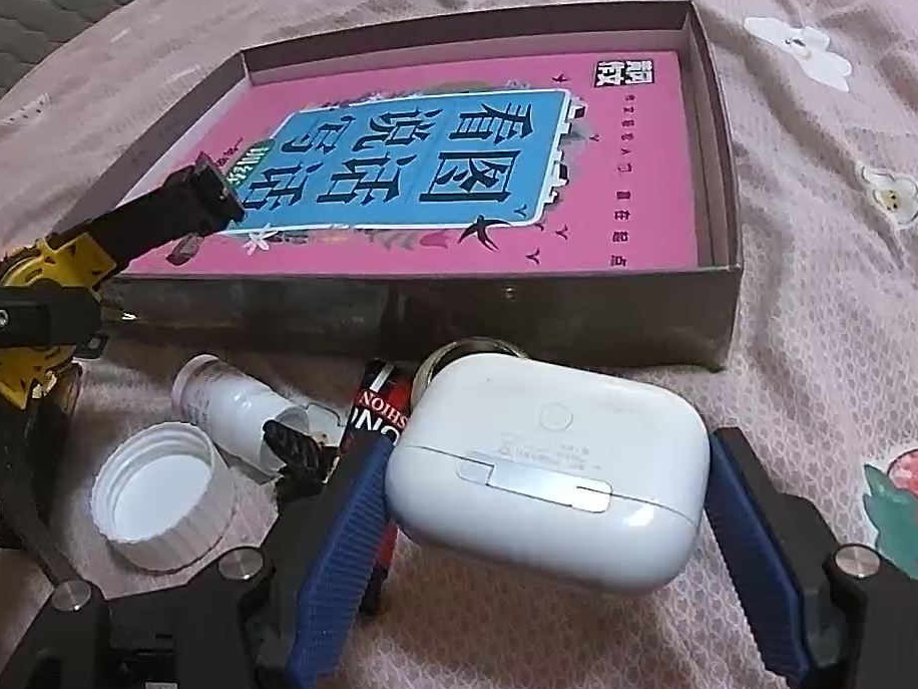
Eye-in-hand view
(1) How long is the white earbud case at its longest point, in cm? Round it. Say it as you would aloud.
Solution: six centimetres
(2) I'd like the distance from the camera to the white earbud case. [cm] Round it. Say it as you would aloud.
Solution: ten centimetres
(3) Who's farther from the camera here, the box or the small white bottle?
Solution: the box
